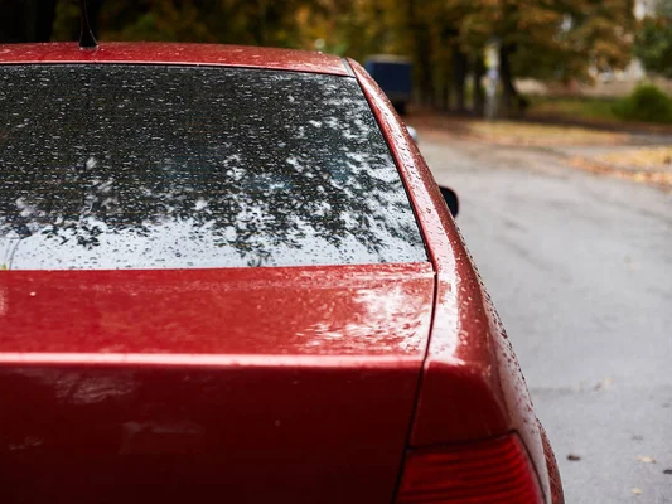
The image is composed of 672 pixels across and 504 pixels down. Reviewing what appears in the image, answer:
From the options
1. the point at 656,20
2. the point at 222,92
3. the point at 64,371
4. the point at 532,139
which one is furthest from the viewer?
the point at 532,139

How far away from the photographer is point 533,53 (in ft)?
118

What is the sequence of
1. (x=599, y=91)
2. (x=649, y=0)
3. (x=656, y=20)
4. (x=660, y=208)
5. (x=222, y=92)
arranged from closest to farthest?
(x=222, y=92)
(x=660, y=208)
(x=656, y=20)
(x=599, y=91)
(x=649, y=0)

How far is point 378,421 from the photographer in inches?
57.3

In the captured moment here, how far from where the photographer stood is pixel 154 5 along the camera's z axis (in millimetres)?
13316

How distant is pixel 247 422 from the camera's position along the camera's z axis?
1.44 metres

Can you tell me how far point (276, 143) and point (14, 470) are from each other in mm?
1105

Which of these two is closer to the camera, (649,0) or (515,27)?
(515,27)

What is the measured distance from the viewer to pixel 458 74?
44.7 meters

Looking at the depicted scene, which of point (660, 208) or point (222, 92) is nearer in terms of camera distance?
point (222, 92)

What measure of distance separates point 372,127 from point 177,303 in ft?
3.14

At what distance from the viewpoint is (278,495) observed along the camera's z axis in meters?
1.46

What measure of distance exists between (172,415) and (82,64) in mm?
1441

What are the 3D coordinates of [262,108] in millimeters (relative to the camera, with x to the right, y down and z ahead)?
(-189, -369, 2435)

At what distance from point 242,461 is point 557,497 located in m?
0.77

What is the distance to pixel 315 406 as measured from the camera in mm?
1448

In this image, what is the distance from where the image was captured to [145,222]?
192cm

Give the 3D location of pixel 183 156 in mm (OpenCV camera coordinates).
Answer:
(-351, -219, 2172)

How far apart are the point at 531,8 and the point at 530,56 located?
9.47 feet

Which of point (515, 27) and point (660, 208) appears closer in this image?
point (660, 208)

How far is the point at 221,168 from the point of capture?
2147 millimetres

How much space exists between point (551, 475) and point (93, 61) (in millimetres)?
1613

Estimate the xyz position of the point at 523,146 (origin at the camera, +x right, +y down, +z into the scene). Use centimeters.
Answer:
(502, -281, 2524)
